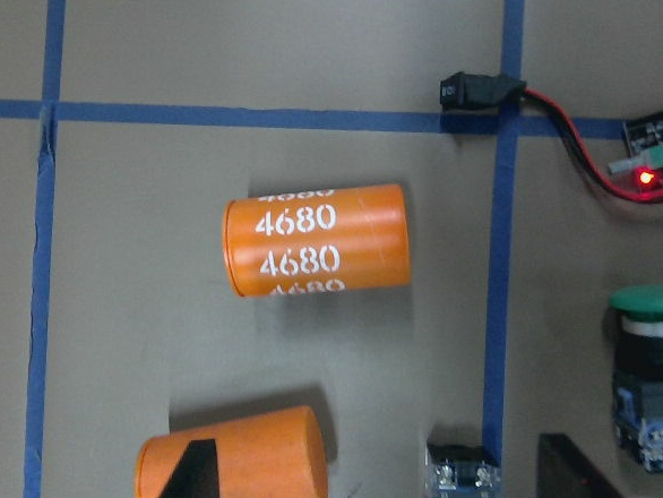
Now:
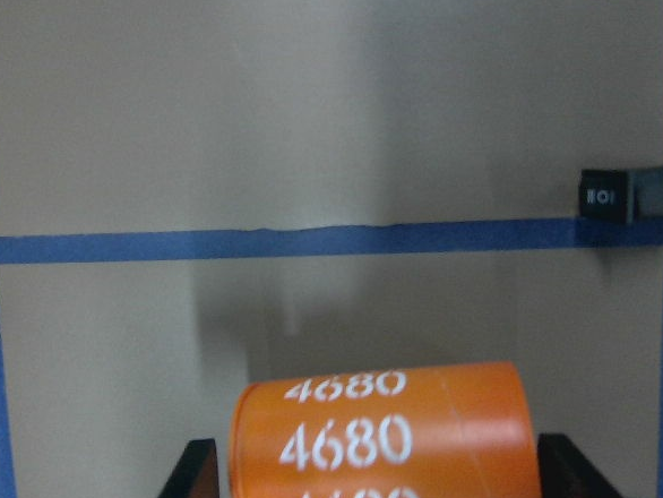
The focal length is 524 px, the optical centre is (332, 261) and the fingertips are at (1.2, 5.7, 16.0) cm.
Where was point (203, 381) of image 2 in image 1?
[199, 205]
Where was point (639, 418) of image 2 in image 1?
[477, 247]
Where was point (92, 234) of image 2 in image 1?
[127, 104]
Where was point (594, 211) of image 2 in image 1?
[445, 101]
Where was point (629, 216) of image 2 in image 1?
[460, 99]
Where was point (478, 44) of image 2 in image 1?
out of view
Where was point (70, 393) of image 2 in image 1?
[100, 210]
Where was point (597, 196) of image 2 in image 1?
[447, 90]
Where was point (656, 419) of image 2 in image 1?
[488, 249]
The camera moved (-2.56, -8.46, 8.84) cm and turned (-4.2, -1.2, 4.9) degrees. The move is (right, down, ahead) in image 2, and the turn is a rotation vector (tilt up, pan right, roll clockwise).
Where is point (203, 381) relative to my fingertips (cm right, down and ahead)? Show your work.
In image 1: (199, 205)
Lens distortion: small
Without the rotation = (199, 205) rotated by (4.2, 1.2, -4.9) degrees = (203, 177)
Shift in y = 177 − 381 = -204 px
Pixels from centre = 177 − 261 = -84 px
Depth = (focal length × move down − pixels from centre × move ahead) / shift = (524 × (-8.46) − (-84) × 8.84) / (-204) = (-4433.04 − (-742.56)) / (-204) = -3690.48 / (-204) = 18.1 cm
Right of the camera = (x − centre x) × depth / focal length = (203 − 332) × 18.1 / 524 = -4.5 cm
Down from the camera = (y − centre y) × depth / focal length = (381 − 261) × 18.1 / 524 = 4.1 cm
Offset = (right, down, depth) − fingertips = (-4.5, 4.1, 18.1) − (1.2, 5.7, 16.0) = (-5.7, -1.6, 2.1) cm
Would the fingertips close on that exact spot? no
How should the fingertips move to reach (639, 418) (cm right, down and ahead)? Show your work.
In image 1: (477, 247)
Lens distortion: small
Without the rotation = (477, 247) rotated by (4.2, 1.2, -4.9) degrees = (486, 195)
Shift in y = 195 − 418 = -223 px
Pixels from centre = 195 − 261 = -66 px
Depth = (focal length × move down − pixels from centre × move ahead) / shift = (524 × (-8.46) − (-66) × 8.84) / (-223) = (-4433.04 − (-583.44)) / (-223) = -3849.6 / (-223) = 17.3 cm
Right of the camera = (x − centre x) × depth / focal length = (639 − 332) × 17.3 / 524 = 10.1 cm
Down from the camera = (y − centre y) × depth / focal length = (418 − 261) × 17.3 / 524 = 5.2 cm
Offset = (right, down, depth) − fingertips = (10.1, 5.2, 17.3) − (1.2, 5.7, 16.0) = (8.9, -0.5, 1.3) cm
Would the fingertips close on that exact spot? no
